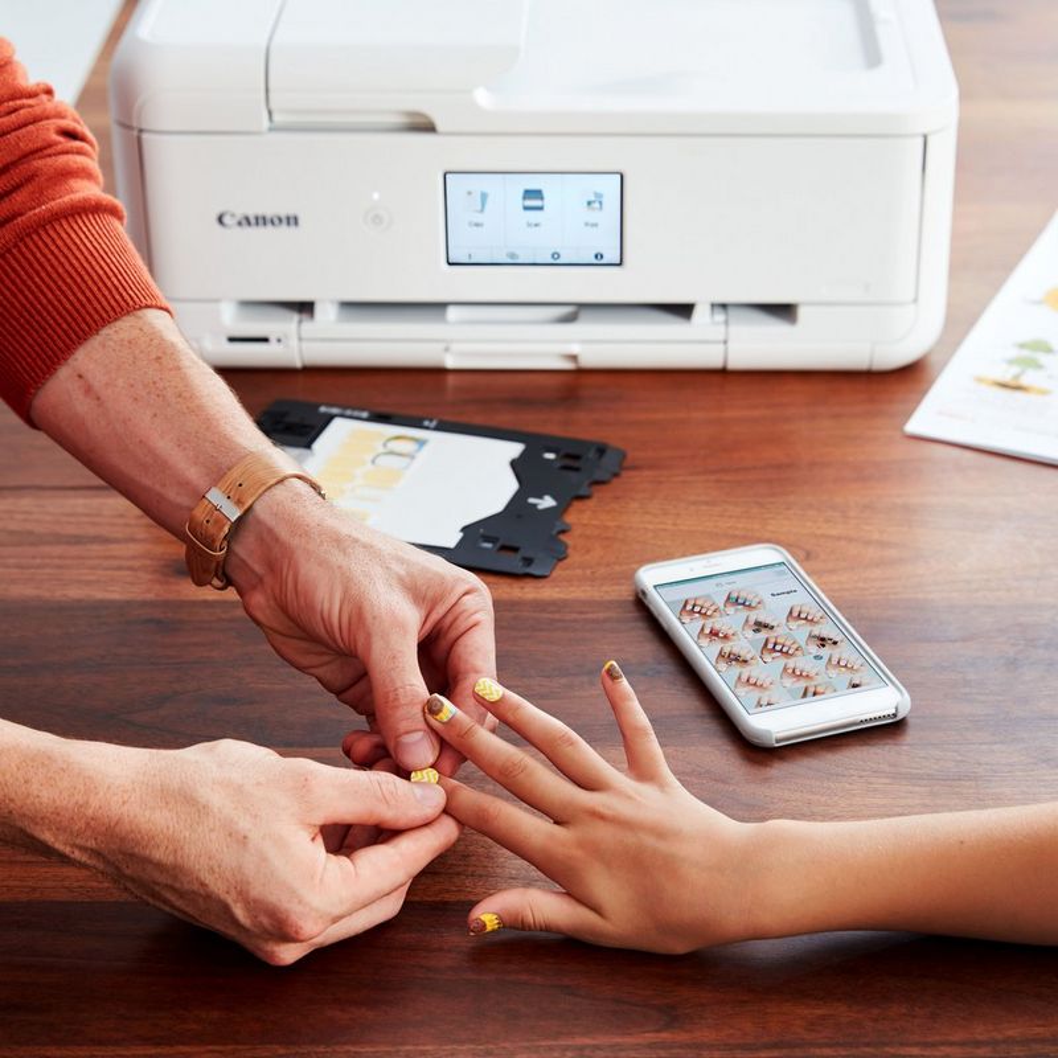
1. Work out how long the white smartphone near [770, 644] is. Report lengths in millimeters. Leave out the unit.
130
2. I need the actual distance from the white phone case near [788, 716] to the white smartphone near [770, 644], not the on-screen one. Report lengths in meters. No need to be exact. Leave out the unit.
0.05
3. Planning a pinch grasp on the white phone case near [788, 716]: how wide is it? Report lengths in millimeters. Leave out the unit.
67
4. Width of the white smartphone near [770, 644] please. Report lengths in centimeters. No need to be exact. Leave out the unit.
7
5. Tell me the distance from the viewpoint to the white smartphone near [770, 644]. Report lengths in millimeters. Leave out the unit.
1119
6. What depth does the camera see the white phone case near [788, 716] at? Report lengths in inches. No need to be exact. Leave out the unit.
42
